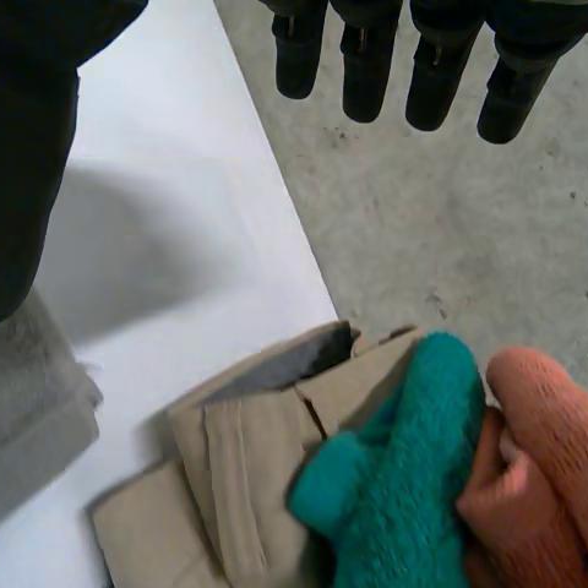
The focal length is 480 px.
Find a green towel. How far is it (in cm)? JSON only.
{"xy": [380, 489], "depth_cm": 14.7}
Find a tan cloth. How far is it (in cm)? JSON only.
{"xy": [246, 428], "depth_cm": 16.4}
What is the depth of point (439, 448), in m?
0.156
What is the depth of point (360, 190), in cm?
52.3
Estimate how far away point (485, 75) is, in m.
0.465
